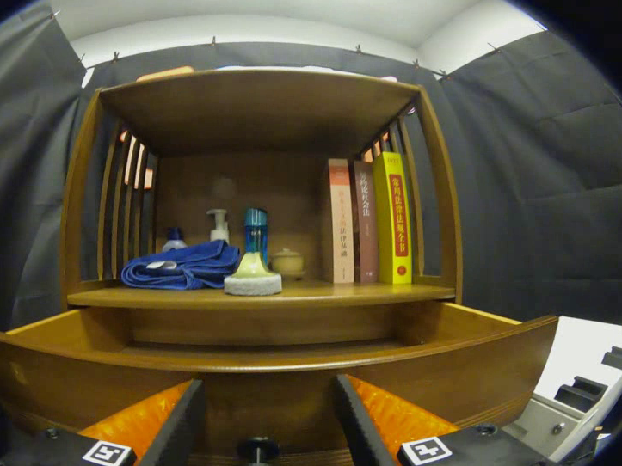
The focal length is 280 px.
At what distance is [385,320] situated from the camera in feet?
1.737

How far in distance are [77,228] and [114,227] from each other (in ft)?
0.438

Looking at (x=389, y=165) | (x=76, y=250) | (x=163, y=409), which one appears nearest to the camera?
(x=163, y=409)

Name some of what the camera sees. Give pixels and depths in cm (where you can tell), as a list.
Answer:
- blue-and-green scrubbing brush (253, 261): 38.8 cm
- shelf roof (261, 103): 50.5 cm
- folded blue cloth (182, 266): 42.9 cm
- pump bottle (218, 225): 66.9 cm
- countertop (363, 293): 37.3 cm
- dark knob (258, 450)

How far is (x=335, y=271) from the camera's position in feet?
1.809

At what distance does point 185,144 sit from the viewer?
2.110 feet

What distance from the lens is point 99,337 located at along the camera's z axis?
0.317 meters

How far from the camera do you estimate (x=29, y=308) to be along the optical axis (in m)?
0.595

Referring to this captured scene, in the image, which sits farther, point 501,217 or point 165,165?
point 501,217

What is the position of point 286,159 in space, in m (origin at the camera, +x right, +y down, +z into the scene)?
(-0.061, -0.239, 0.767)

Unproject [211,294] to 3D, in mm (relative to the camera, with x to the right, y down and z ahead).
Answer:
(-140, 97, 369)

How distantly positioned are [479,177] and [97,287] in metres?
1.536

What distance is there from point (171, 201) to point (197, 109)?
0.317m

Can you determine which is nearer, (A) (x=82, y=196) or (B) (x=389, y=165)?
(A) (x=82, y=196)

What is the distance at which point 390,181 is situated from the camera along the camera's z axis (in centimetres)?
53.1

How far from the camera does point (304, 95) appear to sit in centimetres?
48.3

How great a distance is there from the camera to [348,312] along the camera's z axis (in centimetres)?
51.9

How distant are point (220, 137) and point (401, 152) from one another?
42.5cm
